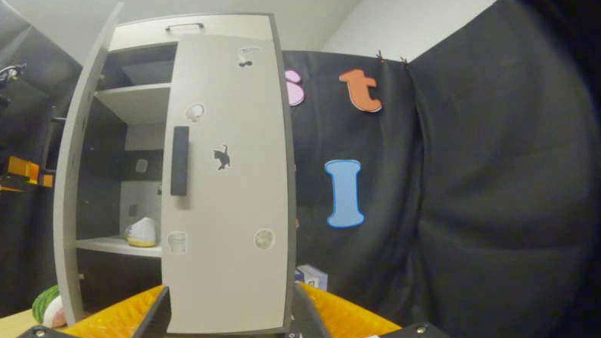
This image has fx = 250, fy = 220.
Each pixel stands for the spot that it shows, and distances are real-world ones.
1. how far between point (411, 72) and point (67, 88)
201.6 cm
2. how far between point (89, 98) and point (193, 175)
42.0 cm
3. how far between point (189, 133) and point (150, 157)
47.0 cm
